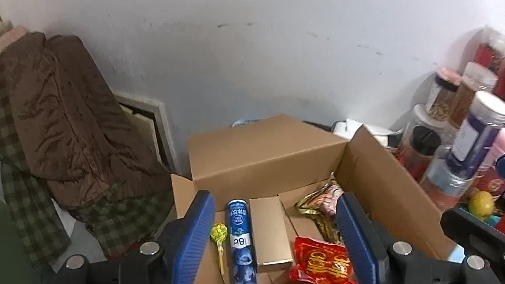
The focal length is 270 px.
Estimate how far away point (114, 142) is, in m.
0.681
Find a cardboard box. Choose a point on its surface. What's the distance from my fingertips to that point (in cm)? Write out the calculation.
Where the fingertips would meet: pixel (272, 195), depth ~ 13.1 cm
Cardboard box: pixel (270, 237), depth ~ 31.5 cm
Ahead = object depth - fingertip depth = 31.5 - 13.1 = 18.4 cm
Right of the fingertips ~ -0.3 cm
Down from the fingertips ~ 10.6 cm
Distance = sqrt(ahead**2 + right**2 + down**2) = sqrt(18.4**2 + (-0.3)**2 + 10.6**2) = 21.2 cm
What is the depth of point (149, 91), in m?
0.783
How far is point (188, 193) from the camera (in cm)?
29.0
